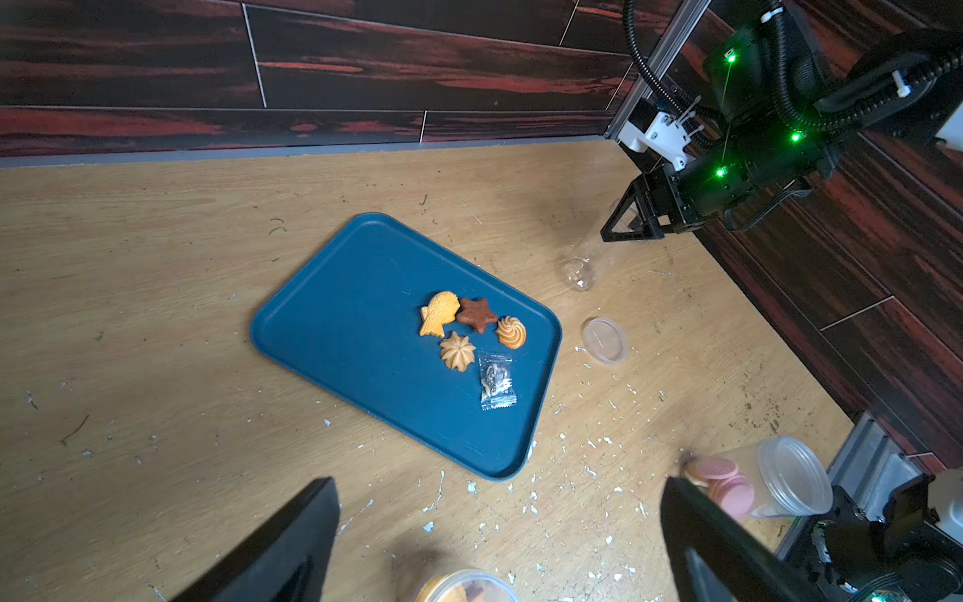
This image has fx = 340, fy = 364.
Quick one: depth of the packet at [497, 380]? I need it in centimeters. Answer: About 38.3 cm.
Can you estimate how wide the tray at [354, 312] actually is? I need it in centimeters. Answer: About 22.0 cm.
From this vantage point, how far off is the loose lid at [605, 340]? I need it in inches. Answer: About 19.2 in.
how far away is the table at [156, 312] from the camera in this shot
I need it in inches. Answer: About 12.6 in.
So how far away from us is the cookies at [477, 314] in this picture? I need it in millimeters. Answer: About 416 mm.
